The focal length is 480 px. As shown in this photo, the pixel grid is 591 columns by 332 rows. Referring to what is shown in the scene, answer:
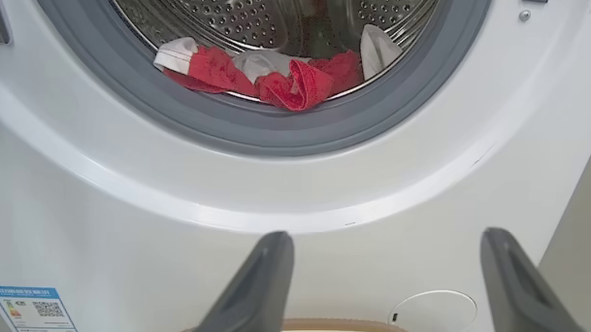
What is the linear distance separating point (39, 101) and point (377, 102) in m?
0.279

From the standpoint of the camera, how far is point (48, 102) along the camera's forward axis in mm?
434

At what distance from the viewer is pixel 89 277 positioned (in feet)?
1.740

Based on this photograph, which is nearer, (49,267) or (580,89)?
(580,89)

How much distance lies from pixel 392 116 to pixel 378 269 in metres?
0.180

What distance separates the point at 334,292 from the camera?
532mm

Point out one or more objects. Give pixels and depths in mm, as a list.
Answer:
- washing machine [83,234]: 493 mm

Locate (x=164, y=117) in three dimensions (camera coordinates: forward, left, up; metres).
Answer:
(0.436, 0.108, 0.040)

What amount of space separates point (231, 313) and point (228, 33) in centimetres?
70.8

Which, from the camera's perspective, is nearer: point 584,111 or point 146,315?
point 584,111

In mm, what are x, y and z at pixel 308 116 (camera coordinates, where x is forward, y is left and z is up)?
(455, -14, 46)

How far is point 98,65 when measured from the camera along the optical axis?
1.357 feet

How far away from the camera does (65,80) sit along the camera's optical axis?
422 millimetres

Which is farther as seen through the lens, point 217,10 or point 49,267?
point 217,10

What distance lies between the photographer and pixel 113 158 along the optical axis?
46.1 cm

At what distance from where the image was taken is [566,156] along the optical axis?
0.410 meters

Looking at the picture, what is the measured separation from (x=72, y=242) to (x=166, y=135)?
0.501ft

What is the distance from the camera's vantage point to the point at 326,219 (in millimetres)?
479
